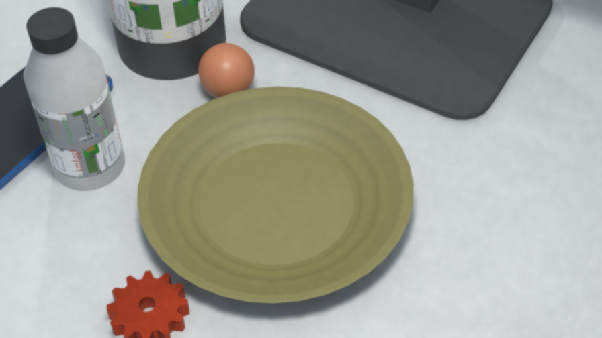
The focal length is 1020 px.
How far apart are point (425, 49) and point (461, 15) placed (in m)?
0.050

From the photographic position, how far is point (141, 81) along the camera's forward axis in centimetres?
80.0

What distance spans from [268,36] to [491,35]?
0.177 metres

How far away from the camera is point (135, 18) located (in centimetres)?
75.5

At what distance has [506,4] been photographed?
835 mm

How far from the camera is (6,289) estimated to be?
68.0cm

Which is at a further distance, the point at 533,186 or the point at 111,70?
the point at 111,70

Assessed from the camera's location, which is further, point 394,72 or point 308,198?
point 394,72

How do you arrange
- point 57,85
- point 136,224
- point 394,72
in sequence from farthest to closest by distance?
point 394,72 → point 136,224 → point 57,85

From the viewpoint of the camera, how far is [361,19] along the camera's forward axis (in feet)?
2.713

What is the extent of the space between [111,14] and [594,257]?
0.395m

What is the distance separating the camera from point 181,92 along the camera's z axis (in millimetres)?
792

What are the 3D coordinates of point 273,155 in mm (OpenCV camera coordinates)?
(-20, -10, 744)

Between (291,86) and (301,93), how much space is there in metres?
0.035

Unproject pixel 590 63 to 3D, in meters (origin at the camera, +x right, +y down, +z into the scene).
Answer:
(0.227, -0.083, 0.804)

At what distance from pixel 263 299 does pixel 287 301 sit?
1.6 cm

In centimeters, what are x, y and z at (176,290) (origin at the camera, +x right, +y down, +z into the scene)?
(-8.1, 7.8, 66.1)

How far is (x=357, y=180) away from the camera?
0.725 metres

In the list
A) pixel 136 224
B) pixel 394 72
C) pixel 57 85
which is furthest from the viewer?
pixel 394 72

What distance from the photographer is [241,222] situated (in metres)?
0.706

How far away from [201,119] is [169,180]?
5.7cm

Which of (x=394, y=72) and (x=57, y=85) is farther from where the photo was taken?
(x=394, y=72)

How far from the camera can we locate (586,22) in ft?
2.736
